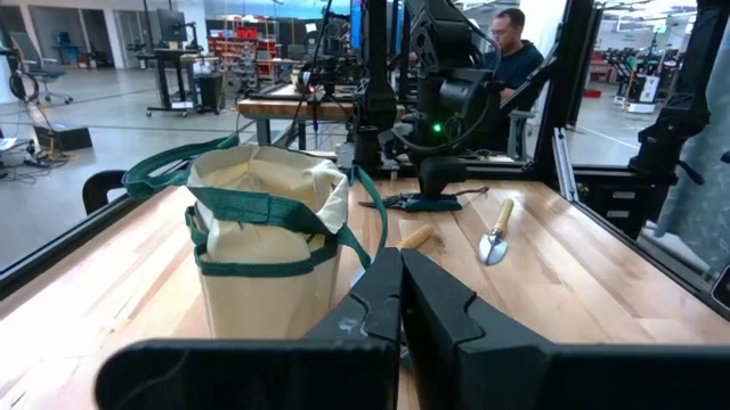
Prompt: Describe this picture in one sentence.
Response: A robot gripper reaches over a light wooden table holding a cream and green bag and some hand tools, with another robot arm and a seated man in a large workshop behind.

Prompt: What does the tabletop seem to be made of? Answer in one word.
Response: Wood

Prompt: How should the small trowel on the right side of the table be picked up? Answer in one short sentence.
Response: Grip it by its handle rather than by the metal blade.

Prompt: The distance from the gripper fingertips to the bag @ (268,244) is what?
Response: 15.4 cm.

